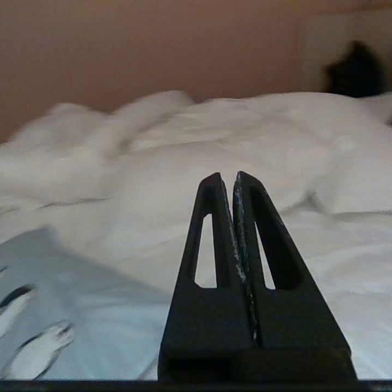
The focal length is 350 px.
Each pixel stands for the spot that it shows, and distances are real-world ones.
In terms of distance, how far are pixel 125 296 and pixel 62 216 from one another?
2.217 ft

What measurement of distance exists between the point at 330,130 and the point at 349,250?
446 mm

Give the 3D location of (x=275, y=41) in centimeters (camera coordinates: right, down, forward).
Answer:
(53.3, -103.4, 233.4)

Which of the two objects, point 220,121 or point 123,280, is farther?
point 220,121

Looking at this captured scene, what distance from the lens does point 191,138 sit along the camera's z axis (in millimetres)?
1425

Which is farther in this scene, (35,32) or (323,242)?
(35,32)

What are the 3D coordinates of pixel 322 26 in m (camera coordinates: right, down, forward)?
(0.839, -1.127, 2.303)

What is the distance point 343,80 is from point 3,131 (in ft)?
7.09

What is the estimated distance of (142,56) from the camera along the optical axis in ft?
7.39

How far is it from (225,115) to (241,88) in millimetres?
1007

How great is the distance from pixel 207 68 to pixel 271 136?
139.6 cm

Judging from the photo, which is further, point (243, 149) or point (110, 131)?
point (110, 131)

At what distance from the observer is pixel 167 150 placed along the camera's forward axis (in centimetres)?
114.1

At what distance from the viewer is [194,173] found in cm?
103.0

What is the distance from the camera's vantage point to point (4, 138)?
237.3cm

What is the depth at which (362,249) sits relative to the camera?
2.807 ft

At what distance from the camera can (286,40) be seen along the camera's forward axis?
92.22 inches

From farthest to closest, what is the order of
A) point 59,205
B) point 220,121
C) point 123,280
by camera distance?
point 220,121 > point 59,205 > point 123,280

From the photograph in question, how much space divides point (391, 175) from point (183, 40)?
1697mm

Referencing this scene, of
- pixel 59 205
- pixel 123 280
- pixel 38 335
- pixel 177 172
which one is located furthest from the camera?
pixel 59 205

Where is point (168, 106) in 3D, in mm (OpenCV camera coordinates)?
(-133, -430, 1691)

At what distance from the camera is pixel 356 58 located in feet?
6.50

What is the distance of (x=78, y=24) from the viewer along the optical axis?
6.972 ft
